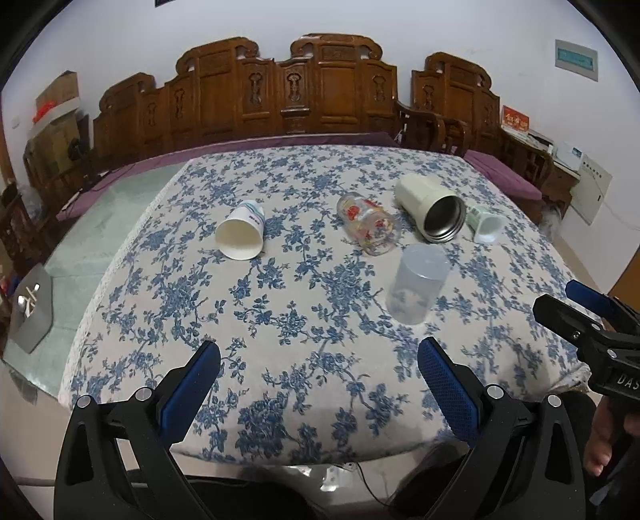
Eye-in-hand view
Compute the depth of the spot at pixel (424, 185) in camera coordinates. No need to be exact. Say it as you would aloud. thirty-seven centimetres
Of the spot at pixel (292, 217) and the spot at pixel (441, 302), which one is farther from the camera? the spot at pixel (292, 217)
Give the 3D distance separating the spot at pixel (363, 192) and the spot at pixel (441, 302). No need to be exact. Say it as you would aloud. thirty centimetres
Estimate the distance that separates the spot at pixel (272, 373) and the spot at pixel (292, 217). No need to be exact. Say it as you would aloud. twenty-eight centimetres
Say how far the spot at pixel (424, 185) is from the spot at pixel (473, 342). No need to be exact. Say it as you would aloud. twenty-six centimetres
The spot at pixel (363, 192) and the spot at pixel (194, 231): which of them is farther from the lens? the spot at pixel (363, 192)
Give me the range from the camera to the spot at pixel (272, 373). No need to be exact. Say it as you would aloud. twenty-four centimetres
